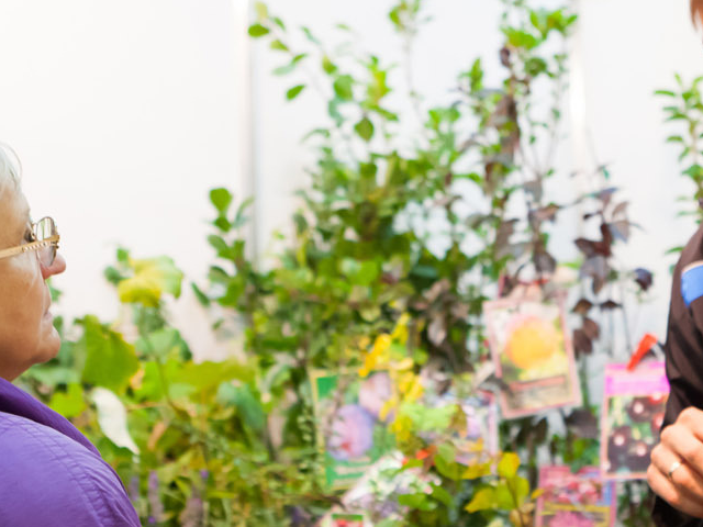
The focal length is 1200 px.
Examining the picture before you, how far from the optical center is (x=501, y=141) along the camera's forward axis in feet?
9.26

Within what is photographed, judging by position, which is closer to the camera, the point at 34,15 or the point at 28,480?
the point at 28,480

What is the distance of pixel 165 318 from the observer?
2.81 meters

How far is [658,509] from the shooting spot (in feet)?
5.88

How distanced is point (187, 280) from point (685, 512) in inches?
61.4

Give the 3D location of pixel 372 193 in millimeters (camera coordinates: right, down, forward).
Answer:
(55, -161, 2860)

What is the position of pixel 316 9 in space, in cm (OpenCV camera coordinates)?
(-8, -63, 310)

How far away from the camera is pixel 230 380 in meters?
2.48

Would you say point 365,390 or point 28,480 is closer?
point 28,480

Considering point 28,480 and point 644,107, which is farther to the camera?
point 644,107

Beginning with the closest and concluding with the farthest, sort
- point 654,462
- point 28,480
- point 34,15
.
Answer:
point 28,480, point 654,462, point 34,15

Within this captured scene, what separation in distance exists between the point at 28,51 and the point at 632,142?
4.76 feet

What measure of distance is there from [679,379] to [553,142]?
4.42ft

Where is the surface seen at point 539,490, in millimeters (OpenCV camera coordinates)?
(387, 467, 2418)

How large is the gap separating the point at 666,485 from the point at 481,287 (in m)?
1.42

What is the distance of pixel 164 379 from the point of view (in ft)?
7.92

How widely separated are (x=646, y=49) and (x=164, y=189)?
124 centimetres

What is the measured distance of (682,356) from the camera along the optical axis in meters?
1.86

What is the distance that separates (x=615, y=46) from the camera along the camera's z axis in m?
3.12

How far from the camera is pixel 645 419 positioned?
90.4 inches

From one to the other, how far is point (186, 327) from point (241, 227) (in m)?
0.28

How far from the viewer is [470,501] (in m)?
2.14

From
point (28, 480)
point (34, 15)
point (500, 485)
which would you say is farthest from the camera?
point (34, 15)
